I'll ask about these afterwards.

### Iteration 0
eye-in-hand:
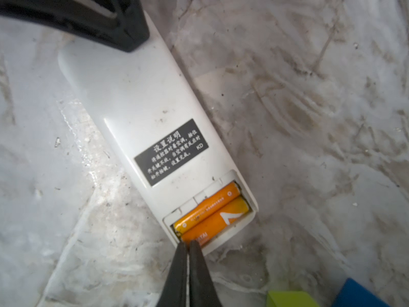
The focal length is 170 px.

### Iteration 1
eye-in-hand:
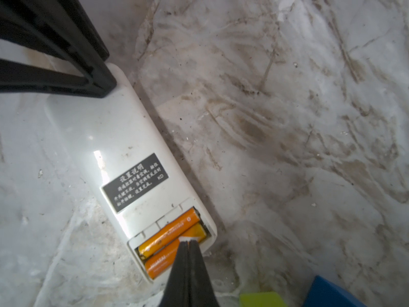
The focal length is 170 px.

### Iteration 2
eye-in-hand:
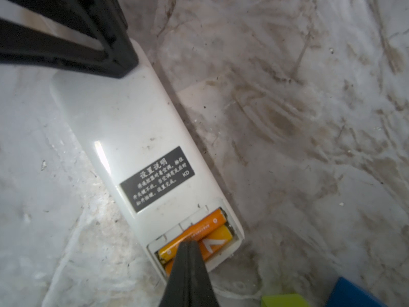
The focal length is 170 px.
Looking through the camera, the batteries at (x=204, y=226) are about 9.8cm away.
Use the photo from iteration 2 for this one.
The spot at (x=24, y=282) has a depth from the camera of 9.4cm.
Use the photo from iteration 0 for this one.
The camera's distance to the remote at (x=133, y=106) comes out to 8.5cm.
